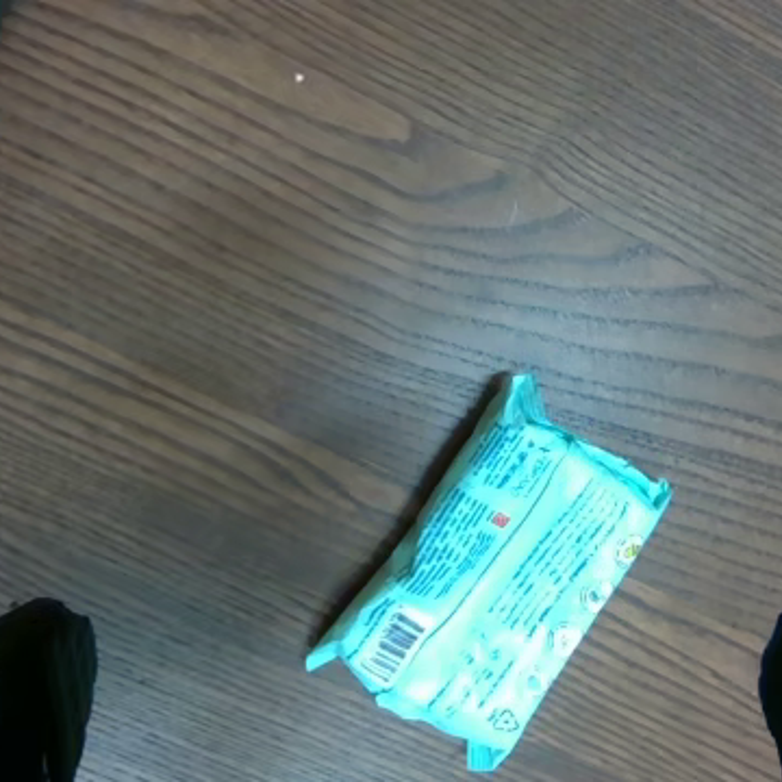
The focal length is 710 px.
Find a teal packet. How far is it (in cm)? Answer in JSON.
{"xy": [455, 637], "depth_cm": 24.6}
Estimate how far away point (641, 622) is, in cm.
27.6
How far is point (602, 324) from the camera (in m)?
0.271
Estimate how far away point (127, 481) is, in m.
0.253
